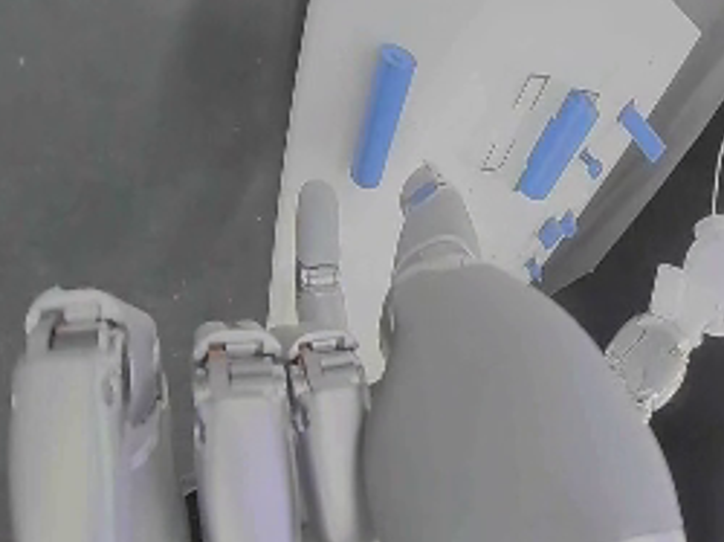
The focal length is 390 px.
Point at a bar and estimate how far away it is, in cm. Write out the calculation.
Position in the image: (386, 114)
Opposite edges: (364, 187), (399, 47)
Size in pixels = sqrt((399 - 364)**2 + (187 - 47)**2) = 144 px
True size ~ 5.5 cm
Distance = focal length * true size / size in pixels = 390 * 5.5 / 144 = 14.9 cm
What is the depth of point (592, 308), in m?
0.964
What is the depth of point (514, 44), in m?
0.181
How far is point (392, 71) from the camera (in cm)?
14.0
